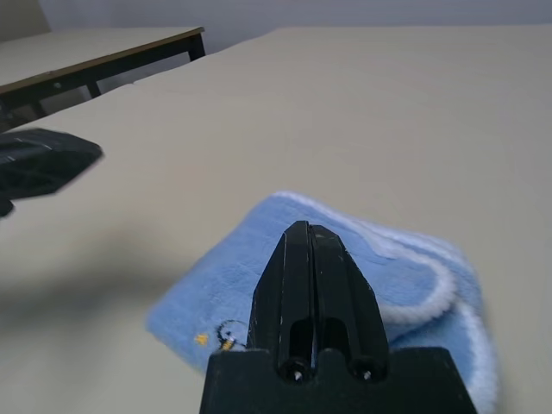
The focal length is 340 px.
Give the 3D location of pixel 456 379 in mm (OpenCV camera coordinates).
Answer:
(35, 32, 64)

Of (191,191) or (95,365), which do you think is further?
(191,191)

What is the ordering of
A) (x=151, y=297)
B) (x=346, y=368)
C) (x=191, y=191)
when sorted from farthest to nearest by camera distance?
(x=191, y=191) → (x=151, y=297) → (x=346, y=368)

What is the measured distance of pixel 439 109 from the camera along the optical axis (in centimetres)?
46.0

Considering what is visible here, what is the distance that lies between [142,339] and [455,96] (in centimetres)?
51.0

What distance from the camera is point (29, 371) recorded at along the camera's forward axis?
0.666ft

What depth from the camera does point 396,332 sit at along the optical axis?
142 millimetres

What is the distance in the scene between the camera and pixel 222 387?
0.198ft

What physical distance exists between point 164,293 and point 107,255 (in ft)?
0.246

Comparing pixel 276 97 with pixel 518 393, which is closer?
pixel 518 393

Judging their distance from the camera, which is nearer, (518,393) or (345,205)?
(518,393)

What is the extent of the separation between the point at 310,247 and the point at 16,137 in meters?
0.164

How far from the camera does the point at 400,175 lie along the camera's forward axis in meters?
0.335

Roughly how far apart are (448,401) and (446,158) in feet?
1.122

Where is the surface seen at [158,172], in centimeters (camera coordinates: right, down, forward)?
(-13.0, -4.2, 39.1)

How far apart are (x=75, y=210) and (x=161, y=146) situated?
0.150 meters

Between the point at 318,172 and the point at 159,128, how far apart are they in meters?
0.279

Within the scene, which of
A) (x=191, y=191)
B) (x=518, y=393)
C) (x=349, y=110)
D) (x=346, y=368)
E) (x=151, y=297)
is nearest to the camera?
(x=346, y=368)

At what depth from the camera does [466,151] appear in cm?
36.2

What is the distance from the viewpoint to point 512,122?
40.9 cm

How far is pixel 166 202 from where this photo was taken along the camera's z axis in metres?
0.333

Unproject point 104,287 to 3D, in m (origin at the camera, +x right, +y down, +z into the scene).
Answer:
(-0.123, 0.058, 0.252)

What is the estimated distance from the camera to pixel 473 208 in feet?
0.924
